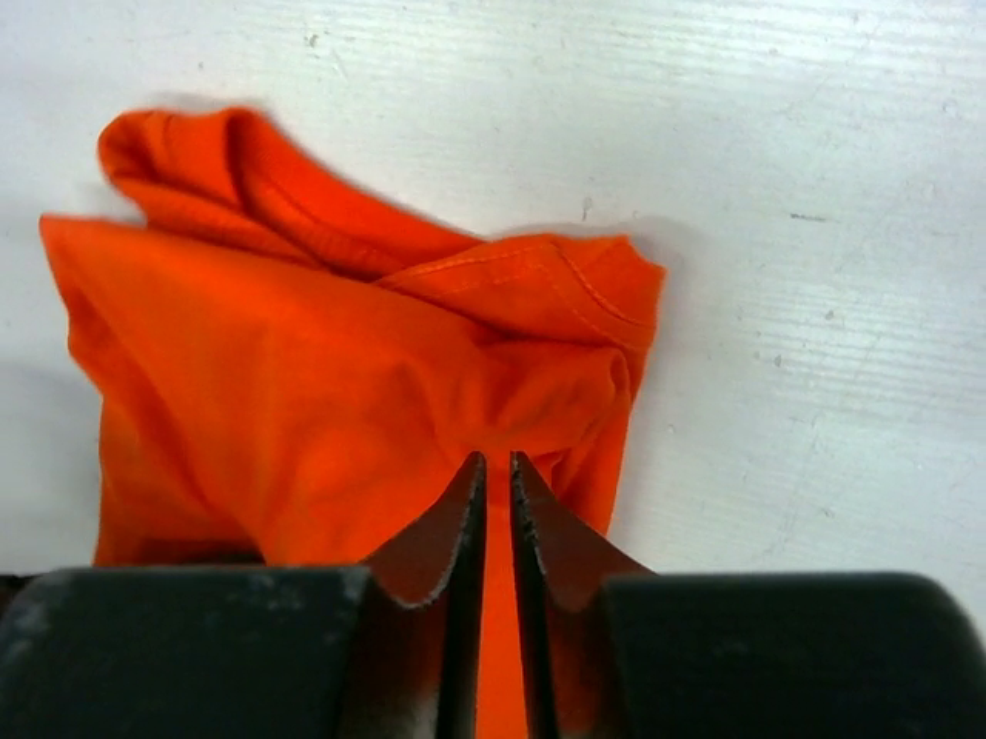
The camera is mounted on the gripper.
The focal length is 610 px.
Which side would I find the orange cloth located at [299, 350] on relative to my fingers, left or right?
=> Left.
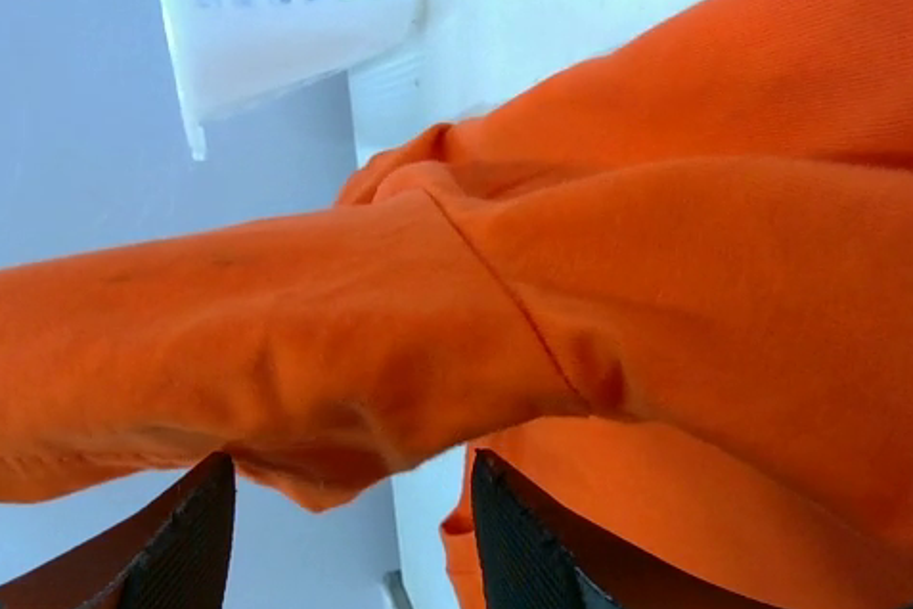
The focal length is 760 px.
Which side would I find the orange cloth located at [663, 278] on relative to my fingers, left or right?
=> Right.
